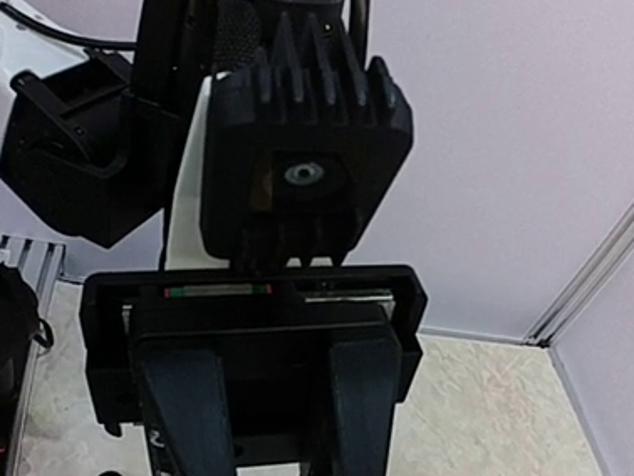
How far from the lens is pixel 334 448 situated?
13.1 cm

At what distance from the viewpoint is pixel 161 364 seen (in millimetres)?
133

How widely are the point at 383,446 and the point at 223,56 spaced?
13.3 centimetres

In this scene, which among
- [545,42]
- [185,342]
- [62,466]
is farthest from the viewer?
[545,42]

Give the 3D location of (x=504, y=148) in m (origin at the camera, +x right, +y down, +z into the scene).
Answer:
(0.218, -0.108, 0.643)

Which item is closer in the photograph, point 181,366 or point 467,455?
point 181,366

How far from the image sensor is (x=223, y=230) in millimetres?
117

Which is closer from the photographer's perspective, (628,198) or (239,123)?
(239,123)

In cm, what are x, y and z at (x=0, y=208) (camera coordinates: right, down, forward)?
(-37.3, -4.1, 60.7)

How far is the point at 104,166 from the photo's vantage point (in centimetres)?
22.9

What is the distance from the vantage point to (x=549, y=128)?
0.63 m

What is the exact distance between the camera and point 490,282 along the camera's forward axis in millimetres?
794

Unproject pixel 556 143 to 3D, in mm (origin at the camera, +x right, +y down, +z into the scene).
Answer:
(288, -119, 649)

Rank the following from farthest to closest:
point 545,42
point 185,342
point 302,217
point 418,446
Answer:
point 418,446 → point 545,42 → point 185,342 → point 302,217

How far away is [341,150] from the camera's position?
3.87 inches

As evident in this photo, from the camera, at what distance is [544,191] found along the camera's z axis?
0.70m

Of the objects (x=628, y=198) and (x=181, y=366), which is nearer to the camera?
(x=181, y=366)

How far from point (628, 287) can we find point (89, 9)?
76.1cm

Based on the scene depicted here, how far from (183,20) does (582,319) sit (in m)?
0.80

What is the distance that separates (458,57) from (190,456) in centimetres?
52.9

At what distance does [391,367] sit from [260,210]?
0.06 m

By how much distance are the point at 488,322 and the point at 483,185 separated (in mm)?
269

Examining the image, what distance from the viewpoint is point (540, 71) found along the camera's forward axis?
58.0cm
